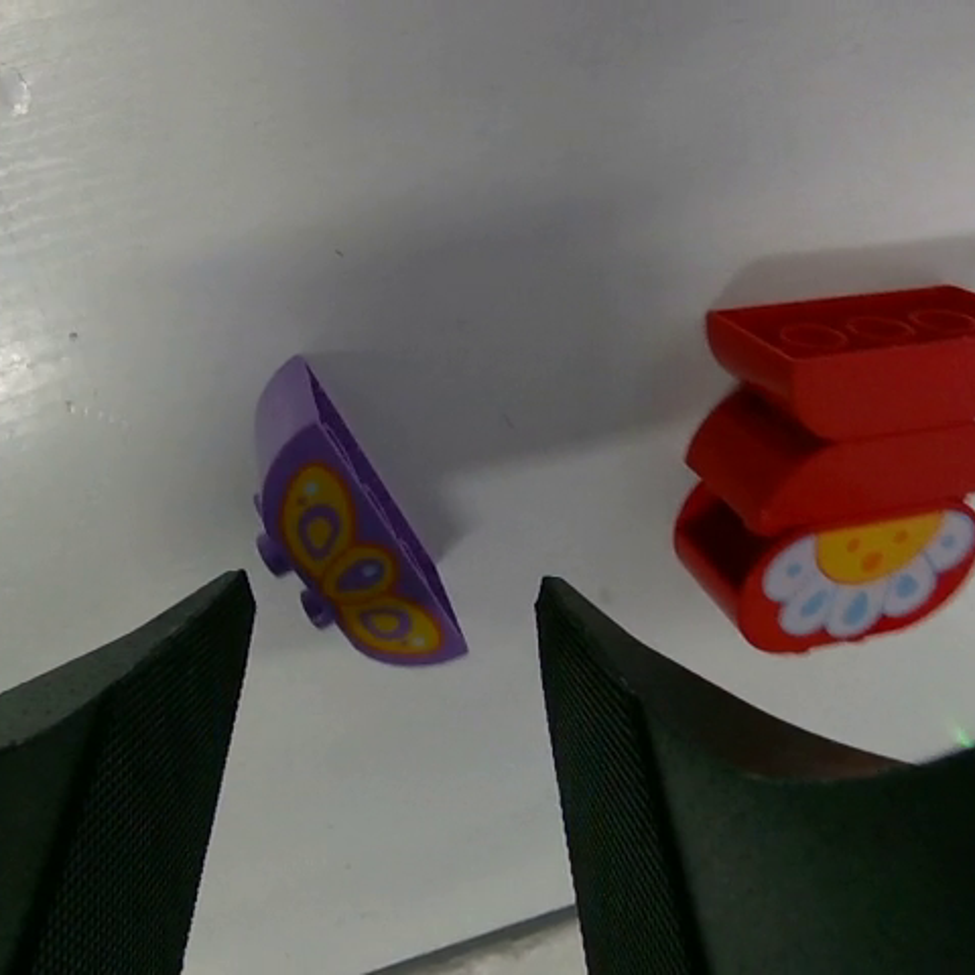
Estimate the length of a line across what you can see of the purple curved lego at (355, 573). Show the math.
Real size ~ 5.9 cm
Opposite edges: (256, 417), (414, 665)
Size in pixels = sqrt((414 - 256)**2 + (665 - 417)**2) = 294 px
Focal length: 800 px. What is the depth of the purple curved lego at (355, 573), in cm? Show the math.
Distance = focal length * real size / size in pixels = 800 * 5.9 / 294 = 16.1 cm
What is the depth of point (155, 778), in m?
0.098
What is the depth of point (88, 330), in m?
0.147
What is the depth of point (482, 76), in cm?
14.0
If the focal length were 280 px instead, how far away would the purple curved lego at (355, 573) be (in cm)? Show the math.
Distance = focal length * real size / size in pixels = 280 * 5.9 / 294 = 5.6 cm
